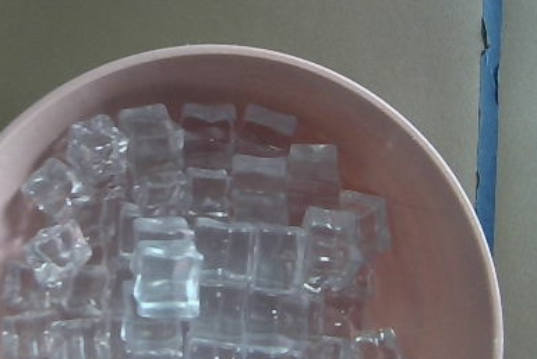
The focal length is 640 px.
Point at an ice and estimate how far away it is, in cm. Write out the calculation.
Location: (165, 264)
Endpoints: (167, 240), (167, 317)
Apparent span = 317 − 240 = 77 px
Actual span ≈ 3.3 cm
Distance from the camera = focal length × actual span ÷ apparent span = 640 × 3.3 ÷ 77 = 27.4 cm
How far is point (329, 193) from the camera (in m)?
0.29
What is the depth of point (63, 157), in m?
0.26
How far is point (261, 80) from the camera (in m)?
0.26
